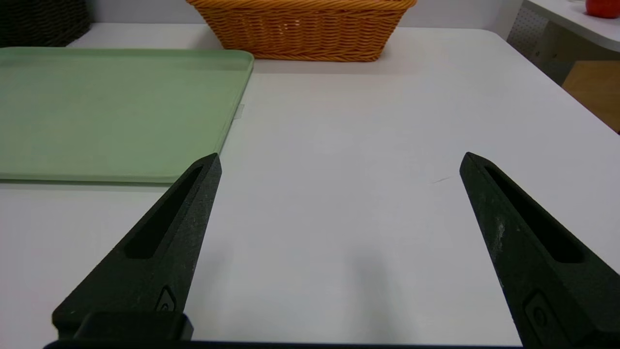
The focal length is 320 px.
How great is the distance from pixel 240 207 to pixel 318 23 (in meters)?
0.273

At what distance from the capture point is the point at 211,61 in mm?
436

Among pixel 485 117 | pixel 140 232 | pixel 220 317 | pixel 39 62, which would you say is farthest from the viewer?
pixel 39 62

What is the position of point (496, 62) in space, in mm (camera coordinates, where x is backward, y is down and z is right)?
(-446, -163, 263)

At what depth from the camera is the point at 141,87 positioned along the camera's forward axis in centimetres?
37.9

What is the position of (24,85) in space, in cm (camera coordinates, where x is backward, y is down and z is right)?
(-38.3, -11.2, -35.4)

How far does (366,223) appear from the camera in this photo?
231 mm

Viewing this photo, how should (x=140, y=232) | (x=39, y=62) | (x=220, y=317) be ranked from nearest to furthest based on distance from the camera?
1. (x=140, y=232)
2. (x=220, y=317)
3. (x=39, y=62)

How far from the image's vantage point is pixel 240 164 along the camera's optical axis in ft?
0.917

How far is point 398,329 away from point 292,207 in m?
0.111

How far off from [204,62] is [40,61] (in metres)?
0.227

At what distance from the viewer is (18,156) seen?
0.282 metres

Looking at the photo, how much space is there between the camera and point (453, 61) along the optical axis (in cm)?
44.8

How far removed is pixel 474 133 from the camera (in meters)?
0.316

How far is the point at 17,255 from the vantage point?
20.9 centimetres

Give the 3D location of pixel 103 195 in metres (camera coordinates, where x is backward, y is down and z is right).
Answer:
(-0.251, 0.015, -0.168)

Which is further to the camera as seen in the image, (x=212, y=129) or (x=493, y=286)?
(x=212, y=129)

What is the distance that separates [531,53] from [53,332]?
110.0 centimetres

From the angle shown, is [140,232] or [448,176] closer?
[140,232]

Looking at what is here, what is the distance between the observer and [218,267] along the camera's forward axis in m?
0.203

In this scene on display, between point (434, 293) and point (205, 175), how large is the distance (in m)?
0.158

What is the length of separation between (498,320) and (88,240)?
26.9 centimetres

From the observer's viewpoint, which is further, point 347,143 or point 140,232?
point 347,143
